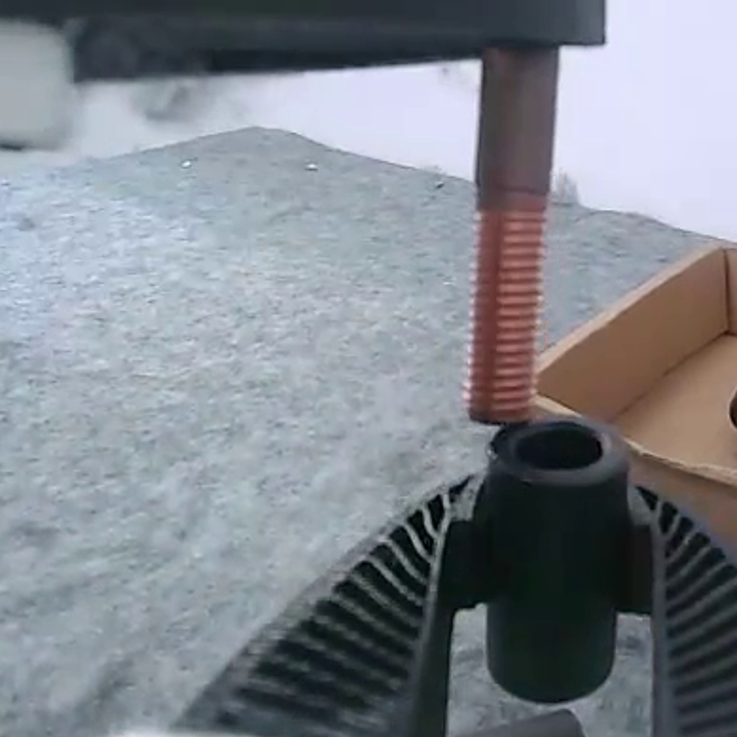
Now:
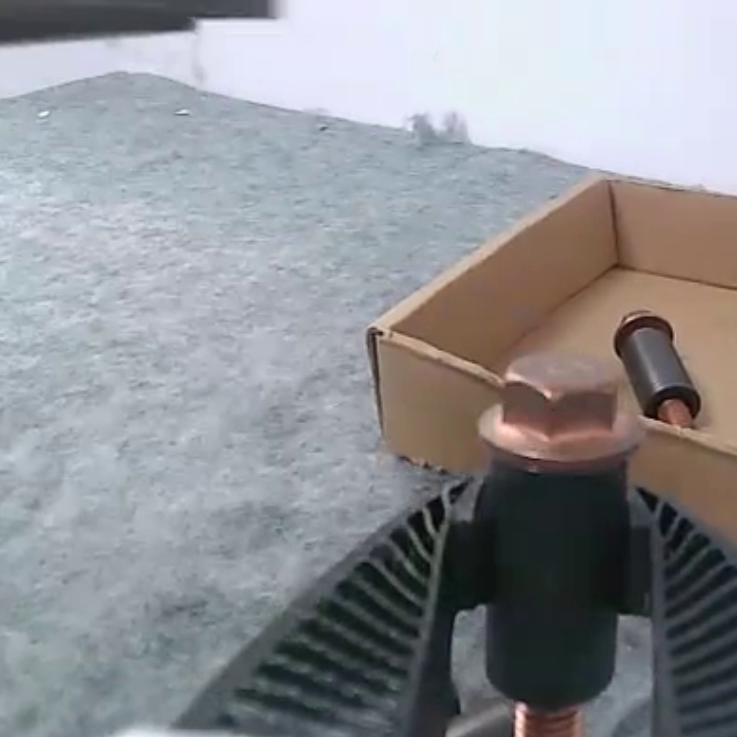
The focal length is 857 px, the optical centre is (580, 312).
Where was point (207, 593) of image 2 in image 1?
hidden
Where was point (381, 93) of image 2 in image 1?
hidden
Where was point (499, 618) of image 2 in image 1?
on the gripper
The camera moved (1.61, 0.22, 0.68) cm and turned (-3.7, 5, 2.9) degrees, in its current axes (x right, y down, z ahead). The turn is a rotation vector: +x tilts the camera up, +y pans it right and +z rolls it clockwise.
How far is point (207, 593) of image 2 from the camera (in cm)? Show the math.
In image 1: hidden, so can't triangulate
Depth by eye ≈ 21.2 cm
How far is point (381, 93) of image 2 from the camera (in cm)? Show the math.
In image 1: hidden, so can't triangulate
Depth by eye ≈ 51.1 cm
